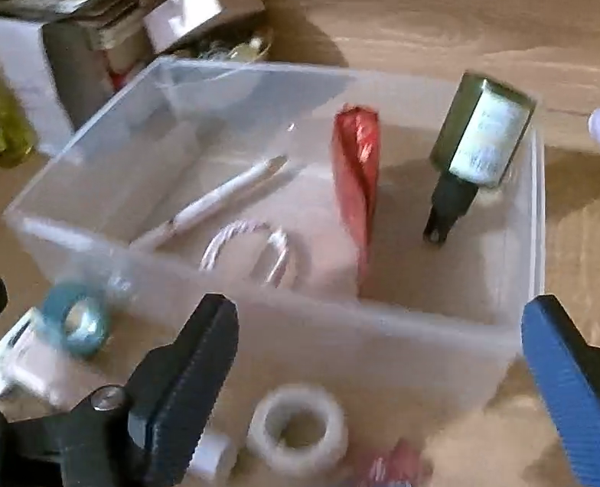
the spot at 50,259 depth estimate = 24.0 cm.
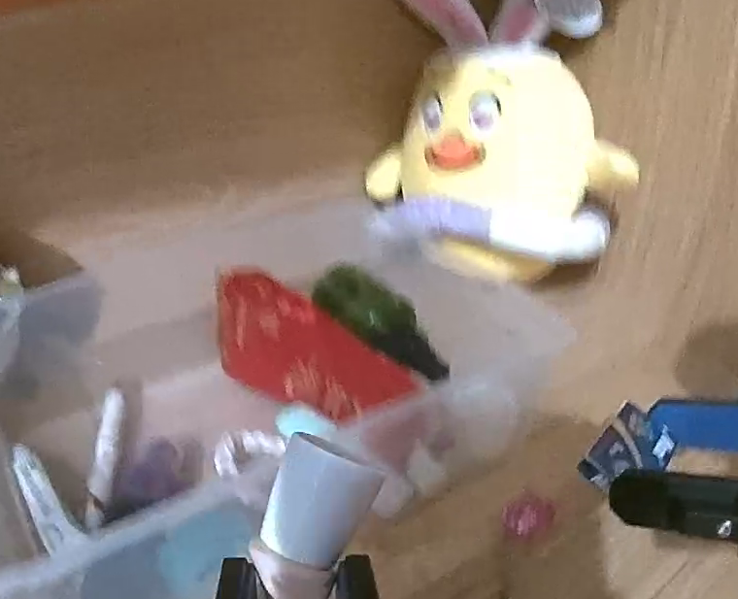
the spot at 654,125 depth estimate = 40.5 cm.
